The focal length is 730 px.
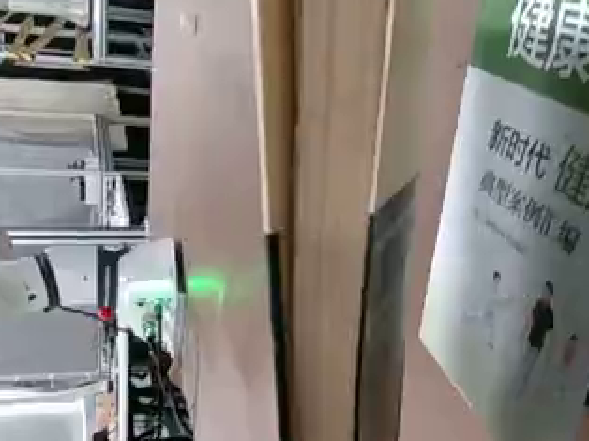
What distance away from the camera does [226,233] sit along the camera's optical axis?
0.99 metres

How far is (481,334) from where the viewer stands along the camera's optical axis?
280 mm

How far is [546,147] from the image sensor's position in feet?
0.79

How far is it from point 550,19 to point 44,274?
123.4cm

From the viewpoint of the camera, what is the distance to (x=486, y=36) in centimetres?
27.9

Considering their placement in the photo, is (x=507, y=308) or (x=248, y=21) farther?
(x=248, y=21)

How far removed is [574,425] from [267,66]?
6.87 inches

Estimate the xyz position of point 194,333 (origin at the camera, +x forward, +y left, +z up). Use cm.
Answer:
(125.6, 16.8, -19.3)

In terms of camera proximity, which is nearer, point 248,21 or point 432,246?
point 432,246

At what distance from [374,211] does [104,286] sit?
130.5 cm

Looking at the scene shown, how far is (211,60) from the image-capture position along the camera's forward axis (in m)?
1.11

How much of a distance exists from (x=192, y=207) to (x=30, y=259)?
1.006 feet

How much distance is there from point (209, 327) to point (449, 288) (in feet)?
2.75

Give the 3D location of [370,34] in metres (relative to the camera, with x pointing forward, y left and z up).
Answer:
(0.099, -0.010, 0.025)

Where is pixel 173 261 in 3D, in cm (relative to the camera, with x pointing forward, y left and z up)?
(139.0, 22.2, -7.8)

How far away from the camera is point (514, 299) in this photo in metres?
0.26

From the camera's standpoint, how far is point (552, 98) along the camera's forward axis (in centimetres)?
23.8

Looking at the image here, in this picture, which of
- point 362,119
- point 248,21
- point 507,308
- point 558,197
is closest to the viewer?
point 362,119

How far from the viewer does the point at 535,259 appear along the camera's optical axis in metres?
0.25

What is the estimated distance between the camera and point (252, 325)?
836mm

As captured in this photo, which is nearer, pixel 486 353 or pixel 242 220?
pixel 486 353

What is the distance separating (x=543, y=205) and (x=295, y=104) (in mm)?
163

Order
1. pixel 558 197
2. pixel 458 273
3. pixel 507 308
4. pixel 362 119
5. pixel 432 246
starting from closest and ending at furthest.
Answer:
1. pixel 362 119
2. pixel 558 197
3. pixel 507 308
4. pixel 458 273
5. pixel 432 246
